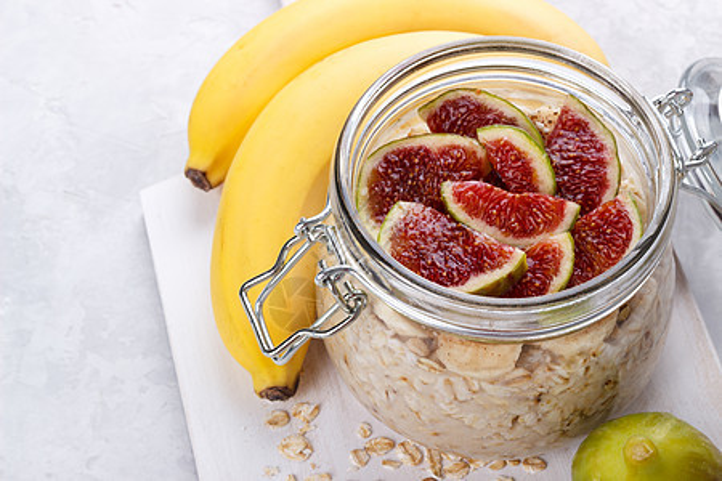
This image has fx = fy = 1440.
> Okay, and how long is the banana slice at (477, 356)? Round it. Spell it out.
two centimetres
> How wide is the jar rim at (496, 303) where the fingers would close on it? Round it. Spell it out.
ten centimetres
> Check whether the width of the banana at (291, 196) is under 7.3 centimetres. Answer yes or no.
yes
